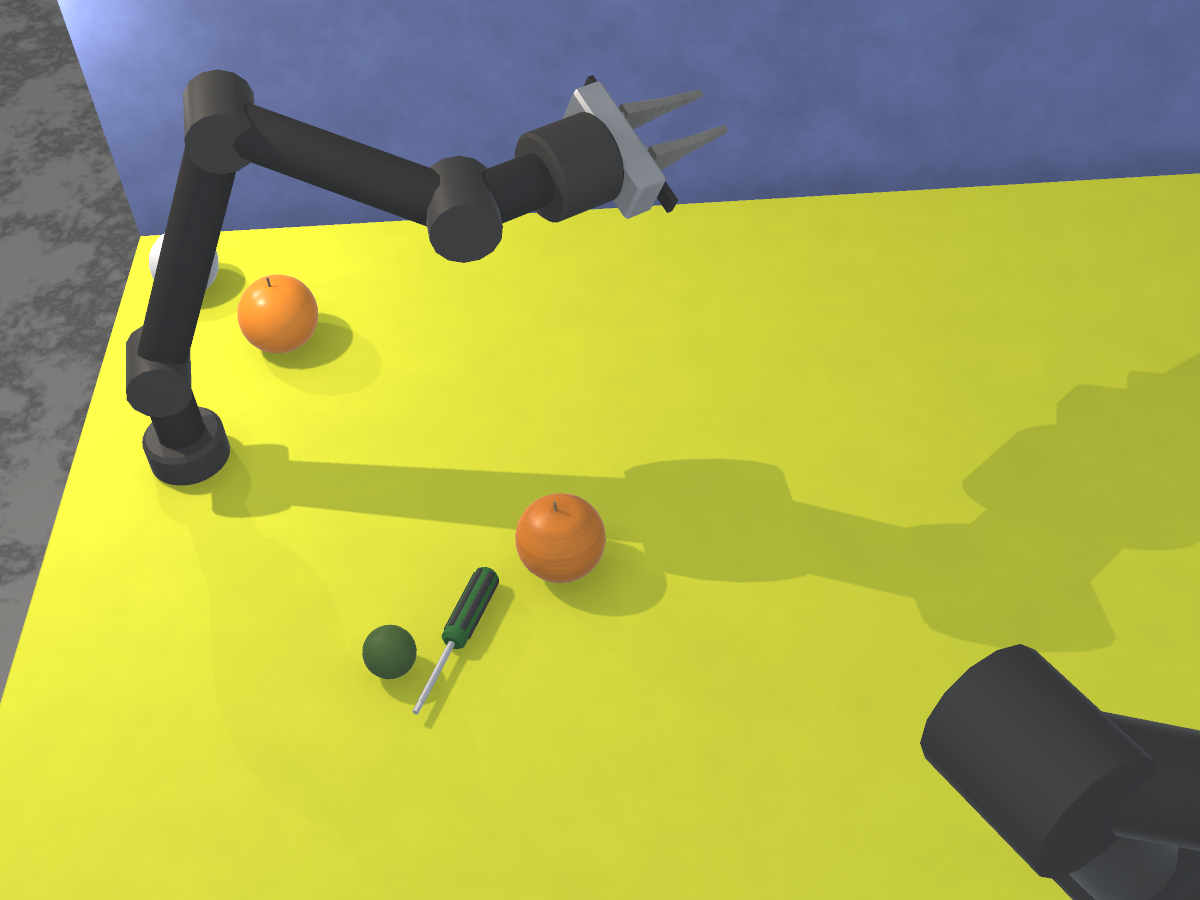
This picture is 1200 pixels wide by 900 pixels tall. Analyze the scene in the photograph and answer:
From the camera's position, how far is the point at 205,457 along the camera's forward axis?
1.628m

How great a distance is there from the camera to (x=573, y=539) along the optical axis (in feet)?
4.861

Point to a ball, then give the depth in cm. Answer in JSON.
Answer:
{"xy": [389, 651], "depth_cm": 144.6}

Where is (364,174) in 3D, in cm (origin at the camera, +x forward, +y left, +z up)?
(138.5, 17.5, 20.5)

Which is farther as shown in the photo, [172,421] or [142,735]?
[172,421]

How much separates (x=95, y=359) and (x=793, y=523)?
174.9cm

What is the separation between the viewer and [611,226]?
183.8 centimetres

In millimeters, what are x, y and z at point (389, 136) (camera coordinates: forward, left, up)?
(1832, 207, 309)

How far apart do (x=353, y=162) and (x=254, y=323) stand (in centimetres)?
36.3

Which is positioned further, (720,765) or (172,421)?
(172,421)

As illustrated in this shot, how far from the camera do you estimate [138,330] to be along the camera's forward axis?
1.589m

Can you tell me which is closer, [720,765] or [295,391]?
[720,765]

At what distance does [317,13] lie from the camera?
1732 millimetres

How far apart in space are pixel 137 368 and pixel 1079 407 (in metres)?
0.804

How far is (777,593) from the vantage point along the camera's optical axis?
1.499m

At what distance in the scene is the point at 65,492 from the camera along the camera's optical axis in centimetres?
165.4

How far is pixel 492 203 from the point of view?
1.373 meters

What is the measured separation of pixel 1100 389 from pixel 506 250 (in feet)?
1.920
